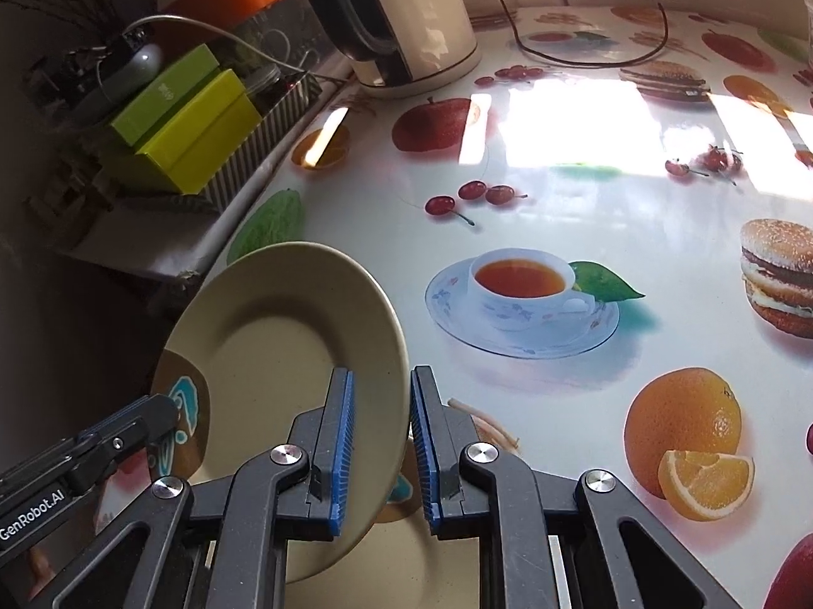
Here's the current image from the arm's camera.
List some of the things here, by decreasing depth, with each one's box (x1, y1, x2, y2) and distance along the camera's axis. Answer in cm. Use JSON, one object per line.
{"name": "striped storage basket", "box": [202, 75, 321, 212], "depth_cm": 38.2}
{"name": "green box", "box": [103, 69, 262, 194], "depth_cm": 37.5}
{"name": "green box", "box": [110, 44, 219, 151], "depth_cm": 36.4}

